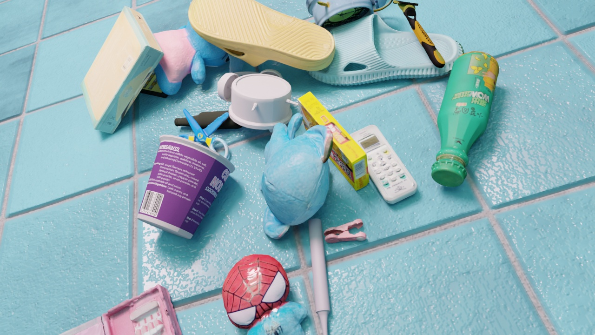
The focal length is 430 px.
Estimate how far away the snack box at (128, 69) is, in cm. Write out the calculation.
Edges: (149, 26), (93, 125)
Real size ≈ 21.2 cm
Size in pixels = √((149 − 93)² + (125 − 26)²) = 114 px
Distance from the camera = focal length × real size ÷ size in pixels = 430 × 21.2 ÷ 114 = 80.0 cm
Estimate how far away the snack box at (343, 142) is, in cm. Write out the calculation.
Edges: (298, 97), (369, 182)
Real size ≈ 16.4 cm
Size in pixels = √((369 − 298)² + (182 − 97)²) = 111 px
Distance from the camera = focal length × real size ÷ size in pixels = 430 × 16.4 ÷ 111 = 63.5 cm
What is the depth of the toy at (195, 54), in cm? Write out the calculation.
Edges: (155, 74), (227, 53)
Real size ≈ 14.4 cm
Size in pixels = √((227 − 155)² + (74 − 53)²) = 75 px
Distance from the camera = focal length × real size ÷ size in pixels = 430 × 14.4 ÷ 75 = 82.6 cm
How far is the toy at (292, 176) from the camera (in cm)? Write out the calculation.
Edges: (295, 114), (282, 236)
Real size ≈ 17.8 cm
Size in pixels = √((295 − 282)² + (236 − 114)²) = 123 px
Distance from the camera = focal length × real size ÷ size in pixels = 430 × 17.8 ÷ 123 = 62.2 cm
